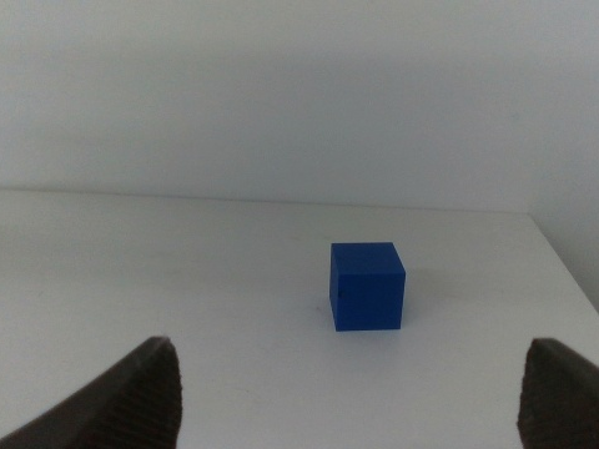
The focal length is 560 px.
Prompt: I need the approach-axis distance from the fingertips to the blue cube @ (367, 286).
Response: About 27.3 centimetres

Prompt: Estimate the left/right move needed to align the gripper with the blue cube @ (367, 286).
Response: Right 2.6 centimetres

